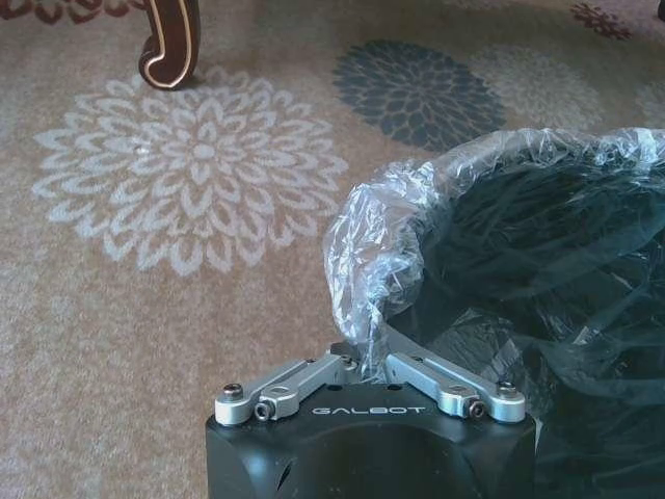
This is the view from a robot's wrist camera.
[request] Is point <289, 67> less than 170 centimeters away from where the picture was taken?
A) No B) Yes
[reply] B
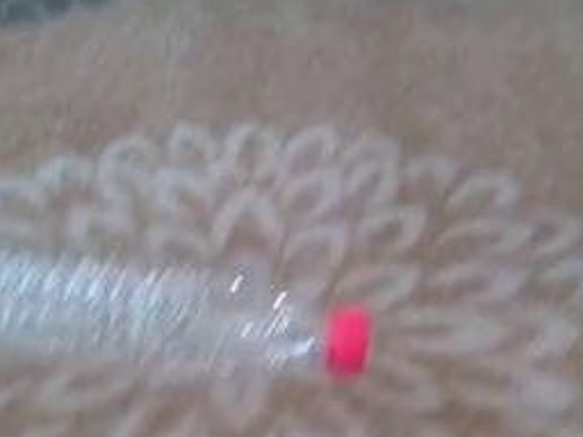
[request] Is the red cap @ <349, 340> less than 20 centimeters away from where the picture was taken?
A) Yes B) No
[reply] B
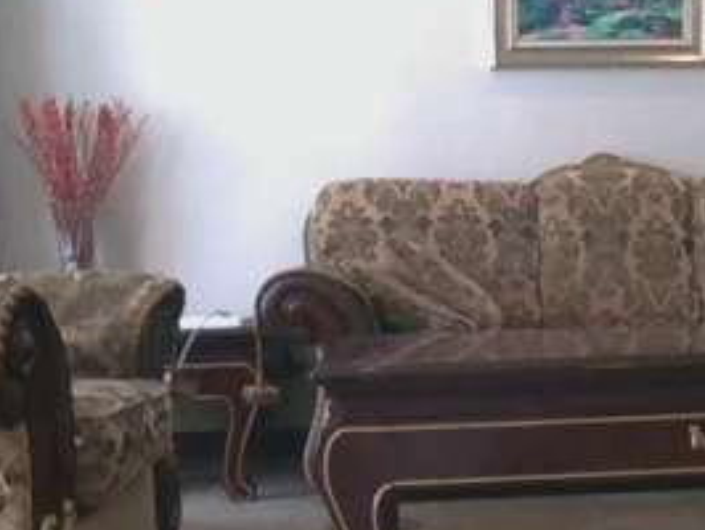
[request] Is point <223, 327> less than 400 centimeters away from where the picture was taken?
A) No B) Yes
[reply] B
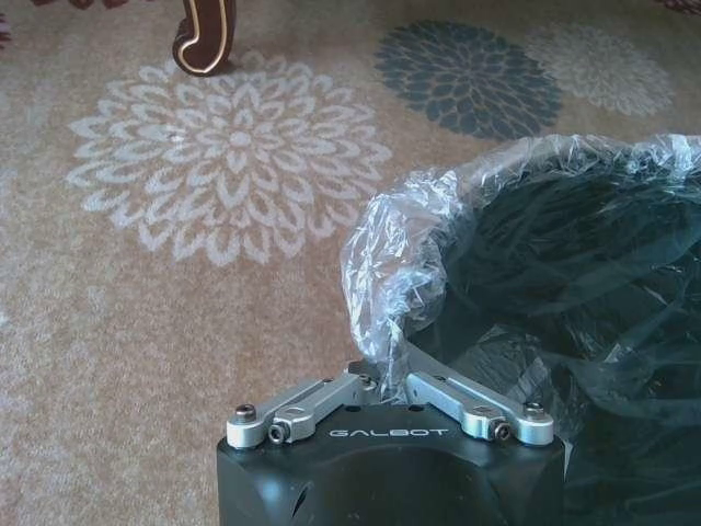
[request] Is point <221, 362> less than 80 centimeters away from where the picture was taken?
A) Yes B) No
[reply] A
